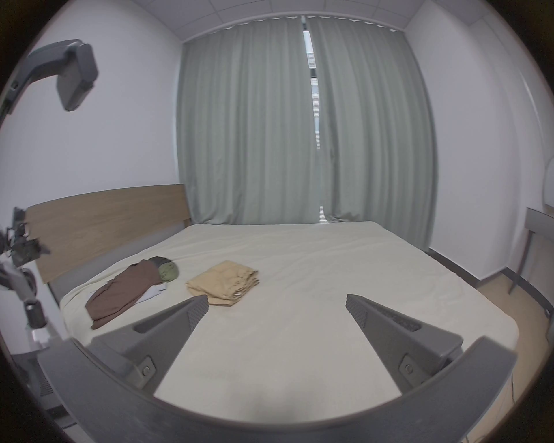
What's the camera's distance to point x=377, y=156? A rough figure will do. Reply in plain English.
Point x=377, y=156 has a depth from the camera of 117 cm.
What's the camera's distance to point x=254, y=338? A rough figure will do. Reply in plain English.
Point x=254, y=338 has a depth from the camera of 34 cm.
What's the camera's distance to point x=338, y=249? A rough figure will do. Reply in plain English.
Point x=338, y=249 has a depth from the camera of 83 cm.
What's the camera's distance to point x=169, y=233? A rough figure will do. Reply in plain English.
Point x=169, y=233 has a depth from the camera of 127 cm.
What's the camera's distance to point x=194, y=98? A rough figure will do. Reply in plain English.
Point x=194, y=98 has a depth from the camera of 121 cm.
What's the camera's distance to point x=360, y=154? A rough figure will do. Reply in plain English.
Point x=360, y=154 has a depth from the camera of 119 cm.
